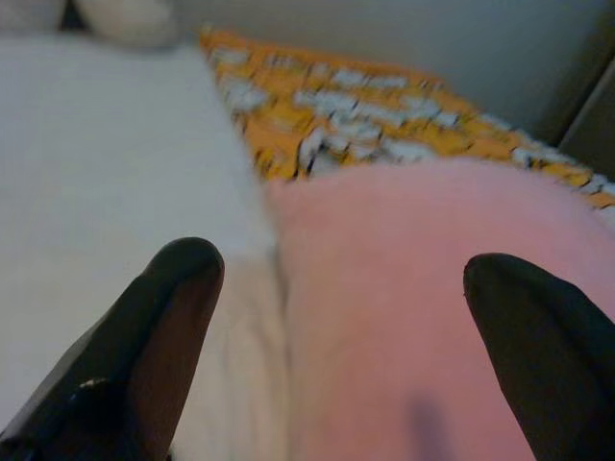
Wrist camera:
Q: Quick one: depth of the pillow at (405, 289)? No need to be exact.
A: 8 in
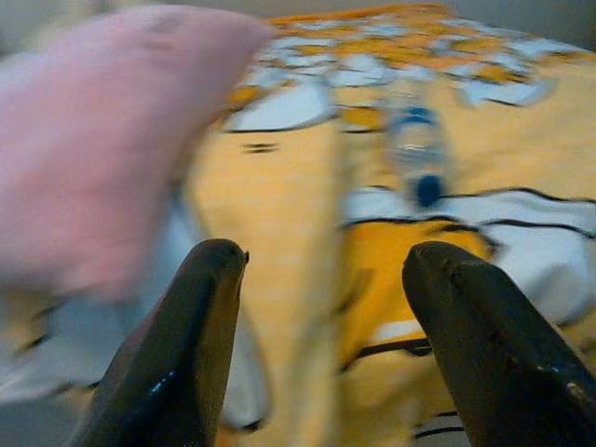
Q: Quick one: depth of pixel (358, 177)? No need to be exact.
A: 15 in
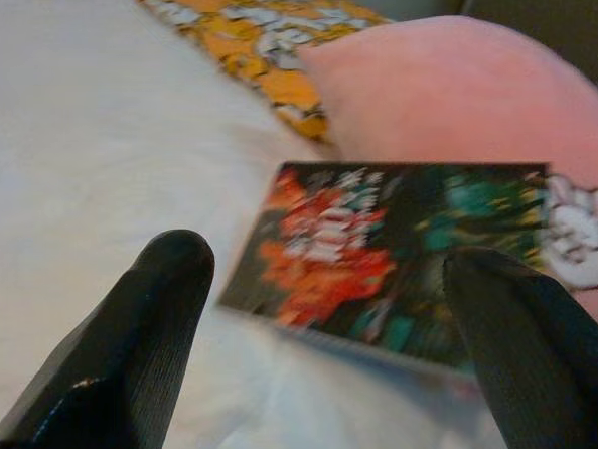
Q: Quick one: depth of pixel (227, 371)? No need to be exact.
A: 10 in
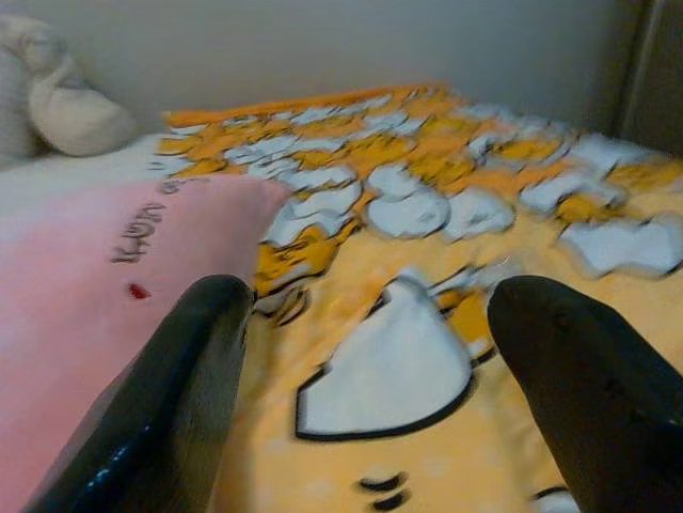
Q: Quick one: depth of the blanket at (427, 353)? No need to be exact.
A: 10 in
